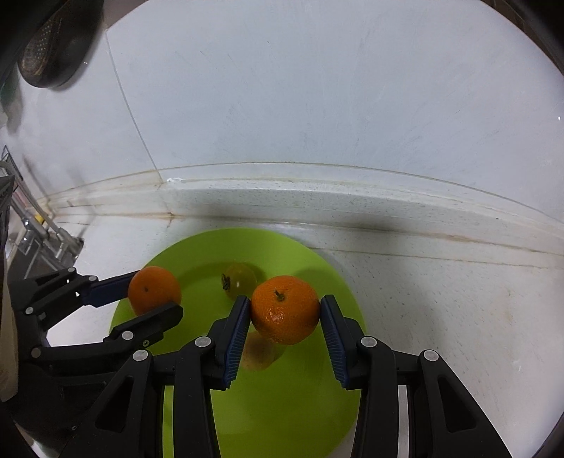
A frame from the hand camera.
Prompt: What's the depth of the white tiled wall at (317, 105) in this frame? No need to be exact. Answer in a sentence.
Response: The white tiled wall at (317, 105) sits about 135 mm away.

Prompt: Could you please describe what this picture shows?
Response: A black robotic gripper holds an orange citrus fruit above a green plate on a white counter, with another orange fruit to the left and other small fruits on the plate.

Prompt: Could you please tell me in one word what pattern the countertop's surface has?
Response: Speckled

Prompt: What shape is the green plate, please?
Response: The green plate is round.

